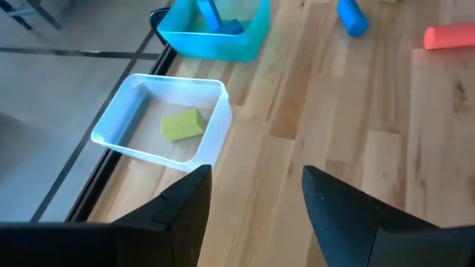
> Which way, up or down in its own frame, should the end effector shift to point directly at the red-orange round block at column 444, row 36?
up
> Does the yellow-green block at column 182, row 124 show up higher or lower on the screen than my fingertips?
higher
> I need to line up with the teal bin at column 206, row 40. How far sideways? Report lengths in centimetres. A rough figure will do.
7cm left
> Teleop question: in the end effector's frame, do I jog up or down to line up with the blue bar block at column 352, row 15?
up
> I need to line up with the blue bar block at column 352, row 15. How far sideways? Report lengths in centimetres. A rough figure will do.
17cm right
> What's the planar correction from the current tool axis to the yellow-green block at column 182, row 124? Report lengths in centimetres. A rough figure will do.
10cm left, then 5cm down
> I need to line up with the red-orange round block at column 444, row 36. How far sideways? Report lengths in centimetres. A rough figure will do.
26cm right
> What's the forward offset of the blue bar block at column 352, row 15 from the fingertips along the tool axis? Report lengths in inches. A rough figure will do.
about 13in
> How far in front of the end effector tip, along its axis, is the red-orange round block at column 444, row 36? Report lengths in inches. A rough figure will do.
about 10in
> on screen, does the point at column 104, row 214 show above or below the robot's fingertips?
below
